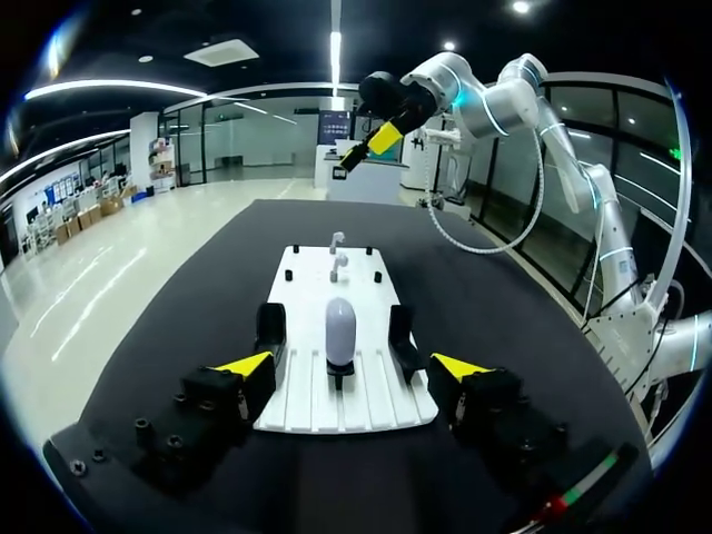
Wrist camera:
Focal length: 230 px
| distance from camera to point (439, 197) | 2.833 m |
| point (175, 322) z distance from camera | 0.213 m |
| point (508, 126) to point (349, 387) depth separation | 0.118 m |
